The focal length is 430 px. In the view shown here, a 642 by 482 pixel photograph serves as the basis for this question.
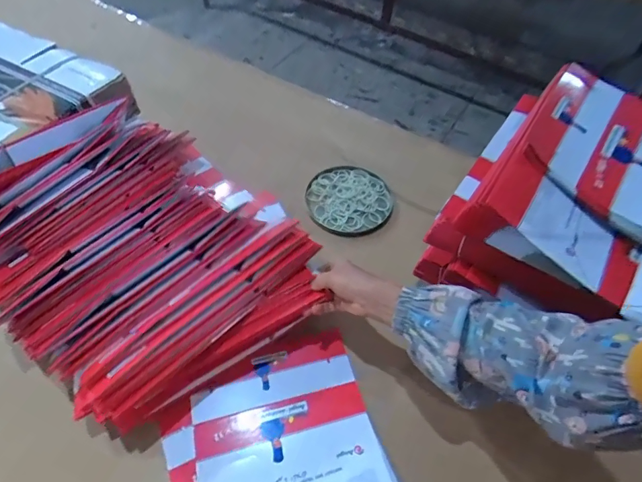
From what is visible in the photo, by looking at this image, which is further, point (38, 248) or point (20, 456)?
point (20, 456)

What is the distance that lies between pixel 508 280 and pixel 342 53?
80.06 inches

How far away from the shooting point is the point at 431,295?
510 millimetres

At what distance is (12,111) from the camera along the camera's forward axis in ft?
2.439

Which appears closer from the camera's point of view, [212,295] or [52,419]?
[212,295]

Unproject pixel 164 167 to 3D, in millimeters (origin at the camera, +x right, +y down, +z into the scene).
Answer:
(-287, -135, 783)

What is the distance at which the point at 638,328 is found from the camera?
0.365 metres

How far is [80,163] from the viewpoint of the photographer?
707mm

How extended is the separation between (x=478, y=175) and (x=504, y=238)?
0.124 meters

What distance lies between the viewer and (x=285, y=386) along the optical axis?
24.44 inches

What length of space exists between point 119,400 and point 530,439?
534 millimetres

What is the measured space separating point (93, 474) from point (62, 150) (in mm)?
598

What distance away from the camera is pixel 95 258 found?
0.637 metres

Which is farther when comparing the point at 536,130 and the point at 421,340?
the point at 536,130

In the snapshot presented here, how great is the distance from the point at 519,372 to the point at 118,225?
59.4cm

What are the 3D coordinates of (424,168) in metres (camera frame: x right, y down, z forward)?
(0.222, -0.155, 0.915)

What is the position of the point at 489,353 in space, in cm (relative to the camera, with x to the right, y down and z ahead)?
(17.8, 11.9, 45.2)

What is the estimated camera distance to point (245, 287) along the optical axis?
1.894 ft

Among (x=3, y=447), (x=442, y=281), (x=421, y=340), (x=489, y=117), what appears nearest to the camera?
(x=421, y=340)

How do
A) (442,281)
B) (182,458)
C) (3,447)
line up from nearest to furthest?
(182,458), (442,281), (3,447)

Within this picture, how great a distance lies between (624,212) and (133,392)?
62.4 centimetres

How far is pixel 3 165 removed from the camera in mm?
671

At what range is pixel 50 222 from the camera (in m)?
0.694
